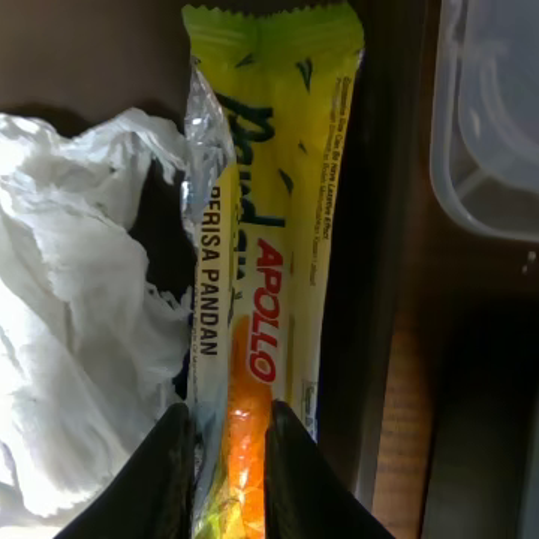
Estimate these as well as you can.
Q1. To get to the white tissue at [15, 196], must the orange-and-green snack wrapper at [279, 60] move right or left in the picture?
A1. left

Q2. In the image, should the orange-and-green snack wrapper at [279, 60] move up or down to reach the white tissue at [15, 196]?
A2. down

